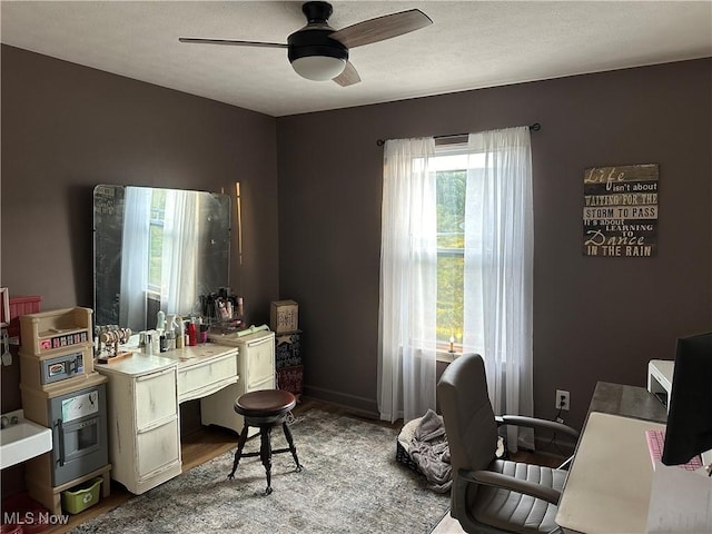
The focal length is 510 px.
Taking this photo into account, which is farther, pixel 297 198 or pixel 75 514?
pixel 297 198

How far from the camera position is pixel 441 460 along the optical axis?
10.1 feet

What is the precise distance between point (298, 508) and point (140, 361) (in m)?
1.26

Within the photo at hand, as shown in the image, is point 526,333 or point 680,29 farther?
point 526,333

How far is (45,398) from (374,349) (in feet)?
7.55

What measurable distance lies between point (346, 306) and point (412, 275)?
0.71 m

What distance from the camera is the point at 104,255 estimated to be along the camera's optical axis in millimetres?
3053

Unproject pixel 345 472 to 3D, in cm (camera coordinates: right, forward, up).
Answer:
(-7, 316, -127)

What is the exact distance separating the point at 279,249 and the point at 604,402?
299 cm

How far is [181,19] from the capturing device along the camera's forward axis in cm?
229

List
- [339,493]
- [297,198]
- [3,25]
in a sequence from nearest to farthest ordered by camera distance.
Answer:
[3,25]
[339,493]
[297,198]

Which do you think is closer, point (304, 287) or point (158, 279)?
point (158, 279)

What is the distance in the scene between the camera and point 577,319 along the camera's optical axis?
10.8ft

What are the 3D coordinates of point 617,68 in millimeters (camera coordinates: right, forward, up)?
(1559, 3051, 1181)

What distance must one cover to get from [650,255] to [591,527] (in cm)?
217

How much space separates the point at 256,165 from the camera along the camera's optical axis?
430 cm

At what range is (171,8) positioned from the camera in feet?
7.12

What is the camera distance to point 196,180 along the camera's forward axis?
3760 mm

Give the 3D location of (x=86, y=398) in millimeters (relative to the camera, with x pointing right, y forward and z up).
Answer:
(-1443, 2742, -705)

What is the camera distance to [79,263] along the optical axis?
9.93ft

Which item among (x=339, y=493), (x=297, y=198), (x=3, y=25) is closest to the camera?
(x=3, y=25)

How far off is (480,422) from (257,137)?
10.2 ft

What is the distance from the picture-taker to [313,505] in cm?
279
